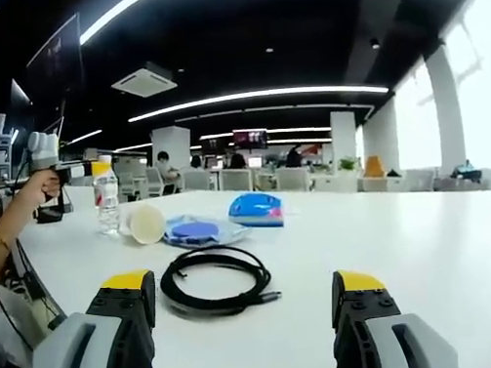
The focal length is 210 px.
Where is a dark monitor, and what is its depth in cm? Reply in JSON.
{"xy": [245, 139], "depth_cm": 398.3}
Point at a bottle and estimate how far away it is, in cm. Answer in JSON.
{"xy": [104, 183], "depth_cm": 37.1}
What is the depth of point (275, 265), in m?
0.275
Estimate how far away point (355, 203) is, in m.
0.759
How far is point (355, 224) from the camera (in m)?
0.444
